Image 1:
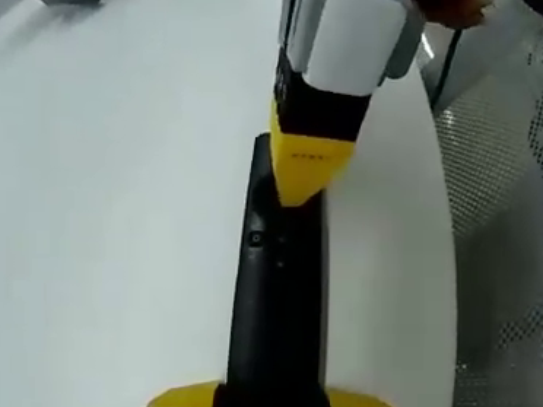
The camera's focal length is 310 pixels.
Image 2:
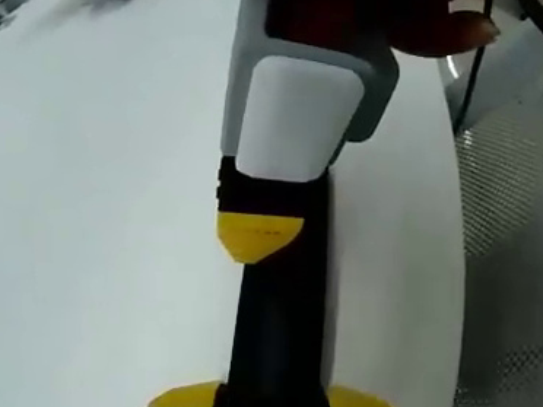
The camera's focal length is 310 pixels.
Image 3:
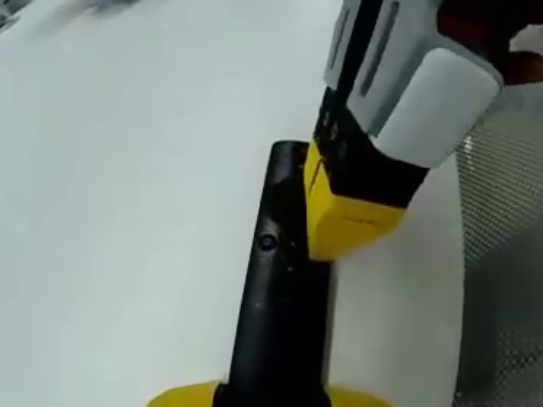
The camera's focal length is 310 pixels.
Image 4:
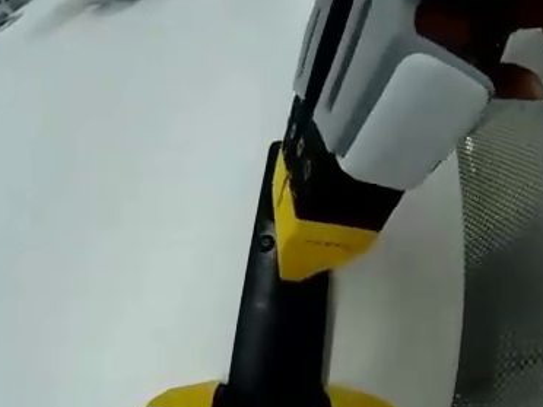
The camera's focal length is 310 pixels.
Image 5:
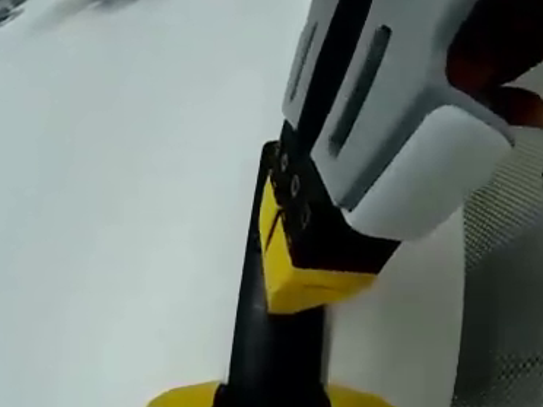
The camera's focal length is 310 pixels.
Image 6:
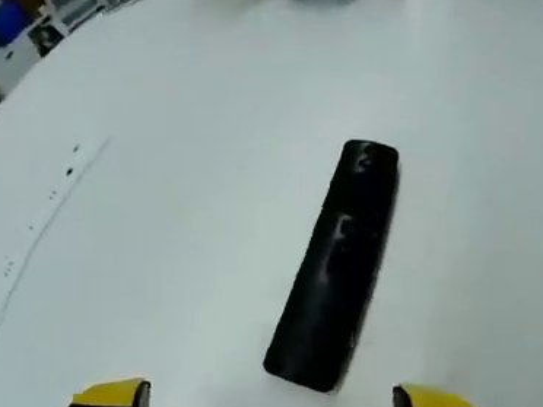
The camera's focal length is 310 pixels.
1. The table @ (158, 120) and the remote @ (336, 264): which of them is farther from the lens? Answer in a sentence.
Depth comparison of the table @ (158, 120) and the remote @ (336, 264): the farther is the table.
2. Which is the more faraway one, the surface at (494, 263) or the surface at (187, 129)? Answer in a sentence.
In this photo, of the surface at (494, 263) and the surface at (187, 129), the more distant one is the surface at (187, 129).
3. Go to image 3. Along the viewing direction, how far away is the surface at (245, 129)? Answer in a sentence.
Relative to the camera, the surface at (245, 129) sits at a depth of 0.203 m.
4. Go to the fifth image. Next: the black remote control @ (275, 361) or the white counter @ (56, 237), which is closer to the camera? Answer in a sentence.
In the depth comparison of the black remote control @ (275, 361) and the white counter @ (56, 237), the closer one is the black remote control.
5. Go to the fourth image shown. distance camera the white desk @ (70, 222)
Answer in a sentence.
The white desk @ (70, 222) has a depth from the camera of 0.166 m.
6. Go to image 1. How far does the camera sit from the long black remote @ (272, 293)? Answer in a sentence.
The long black remote @ (272, 293) is at a depth of 0.120 m.
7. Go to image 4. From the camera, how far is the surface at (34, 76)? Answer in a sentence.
In camera coordinates, the surface at (34, 76) has a depth of 0.276 m.
